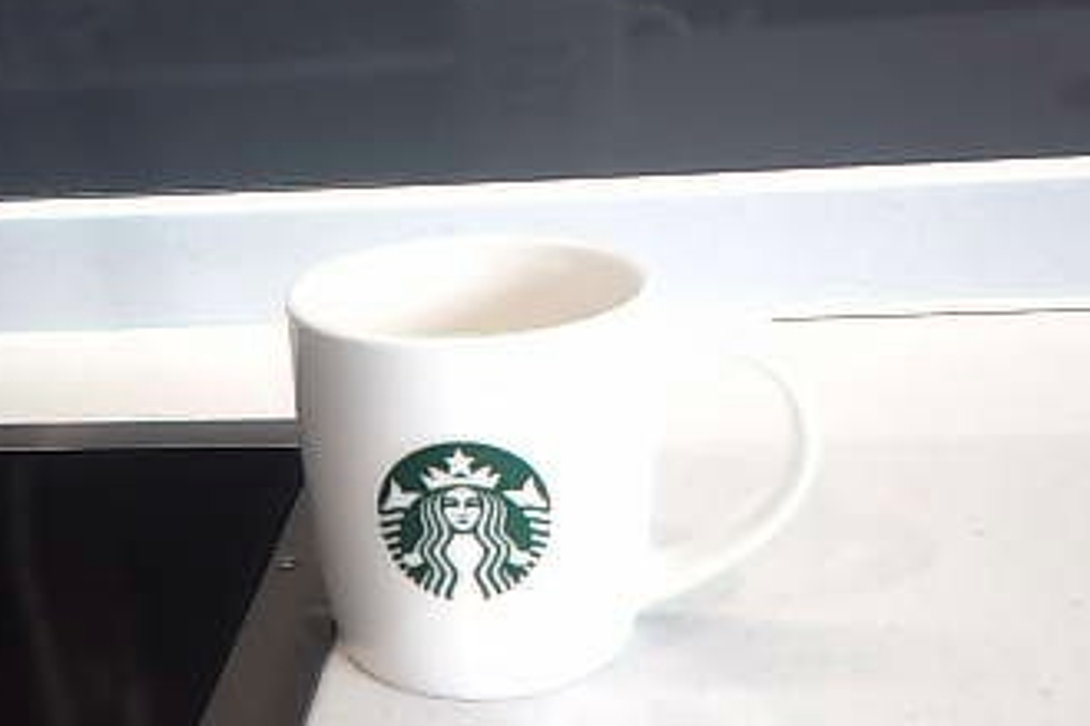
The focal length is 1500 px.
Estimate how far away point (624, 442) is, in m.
0.337
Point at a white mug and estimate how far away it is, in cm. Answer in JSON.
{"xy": [478, 389], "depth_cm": 31.7}
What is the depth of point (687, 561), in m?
0.369
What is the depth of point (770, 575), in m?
0.396
